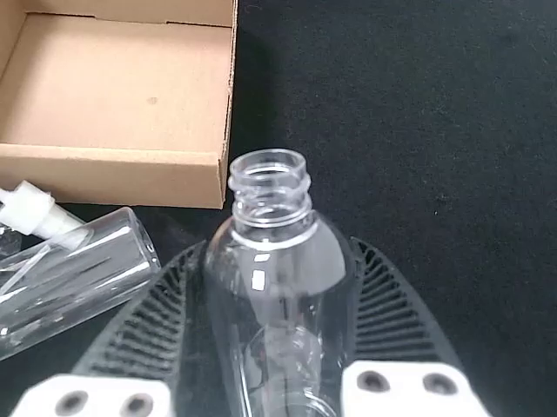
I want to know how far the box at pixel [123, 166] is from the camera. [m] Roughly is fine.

0.18

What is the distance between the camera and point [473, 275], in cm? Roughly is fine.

21

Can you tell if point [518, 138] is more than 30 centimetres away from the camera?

no

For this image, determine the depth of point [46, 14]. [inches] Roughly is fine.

11

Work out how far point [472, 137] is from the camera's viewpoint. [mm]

252

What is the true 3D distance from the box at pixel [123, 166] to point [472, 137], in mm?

209

